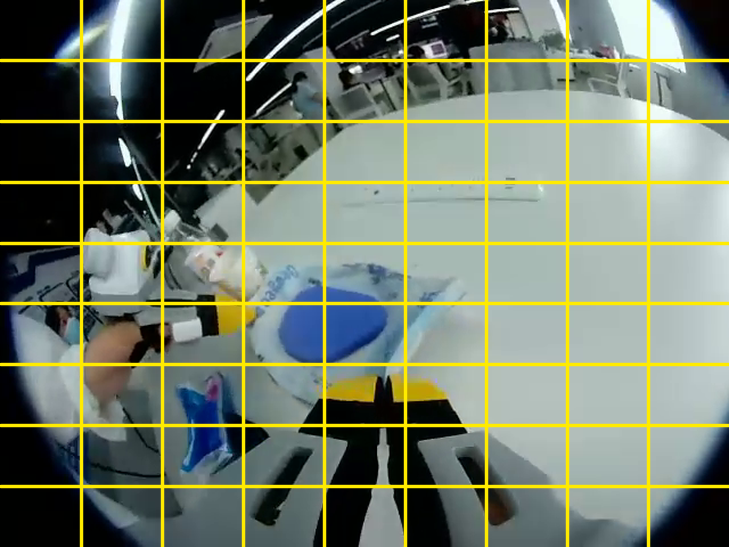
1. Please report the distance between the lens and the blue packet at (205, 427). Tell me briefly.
I'd say 15 centimetres.
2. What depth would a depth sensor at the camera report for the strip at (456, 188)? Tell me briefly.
Roughly 28 centimetres from the viewpoint.
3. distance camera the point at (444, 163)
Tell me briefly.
Maybe 34 centimetres.
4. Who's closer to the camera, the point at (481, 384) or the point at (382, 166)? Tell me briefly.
The point at (481, 384), by the look of it.
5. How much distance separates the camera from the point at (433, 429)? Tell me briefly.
6 centimetres.
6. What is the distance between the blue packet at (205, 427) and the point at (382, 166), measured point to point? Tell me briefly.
Around 49 centimetres.
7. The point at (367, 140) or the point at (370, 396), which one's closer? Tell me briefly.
I'd say the point at (370, 396).
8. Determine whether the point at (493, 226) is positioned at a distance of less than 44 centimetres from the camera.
Yes.
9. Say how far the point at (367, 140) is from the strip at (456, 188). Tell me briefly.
I'd say 45 centimetres.
